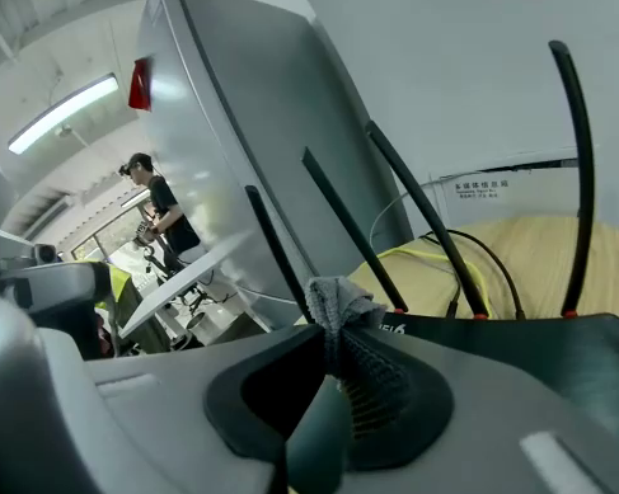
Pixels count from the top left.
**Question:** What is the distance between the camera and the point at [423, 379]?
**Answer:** Approximately 51 millimetres.

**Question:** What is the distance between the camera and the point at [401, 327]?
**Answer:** Approximately 155 millimetres.

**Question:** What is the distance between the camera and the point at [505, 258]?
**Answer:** Approximately 177 millimetres.

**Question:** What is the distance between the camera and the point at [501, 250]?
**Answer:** Approximately 190 millimetres.

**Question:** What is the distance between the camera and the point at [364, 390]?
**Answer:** Approximately 81 millimetres.

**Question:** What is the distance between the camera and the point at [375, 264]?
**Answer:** Approximately 173 millimetres.

